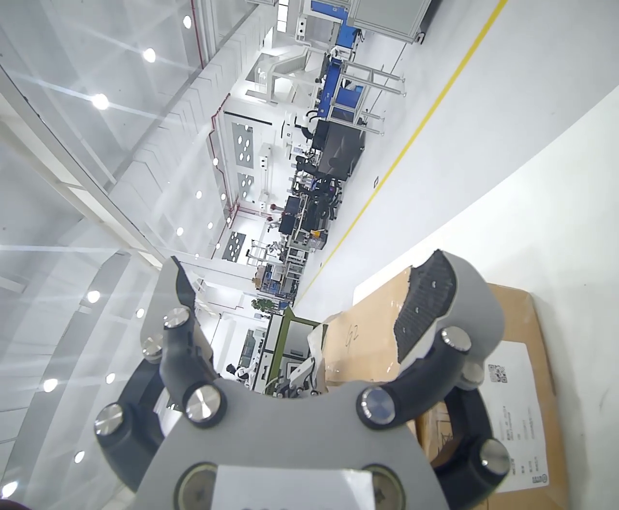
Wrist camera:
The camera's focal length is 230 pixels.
<question>How far is the box located at <513, 337> from where the picture was taken? Measure in centimetres. Roughly is fine. Say it as you would aloud.</question>
<answer>Twenty-three centimetres</answer>
<question>How far is the surface at <428, 33> from where the picture was taken? Measure in centimetres. Roughly is fine. Say it as you would aloud.</question>
<answer>Two hundred twenty-two centimetres</answer>
<question>How far is the surface at <240, 214> from where the picture was taken? Measure in centimetres. Roughly is fine. Say it as you would aloud.</question>
<answer>Six hundred twenty-nine centimetres</answer>
<question>How far is the surface at <95, 287> from where the picture was taken? Measure in centimetres. Roughly is fine. Say it as you would aloud.</question>
<answer>Four hundred nineteen centimetres</answer>
<question>How far is the surface at <272, 356> from where the picture was taken? Measure in centimetres. Roughly is fine. Say it as you would aloud.</question>
<answer>One hundred ninety-three centimetres</answer>
<question>How far is the surface at <91, 447> from where the picture was taken? Measure in centimetres. Roughly is fine. Say it as you would aloud.</question>
<answer>Three hundred ninety-three centimetres</answer>
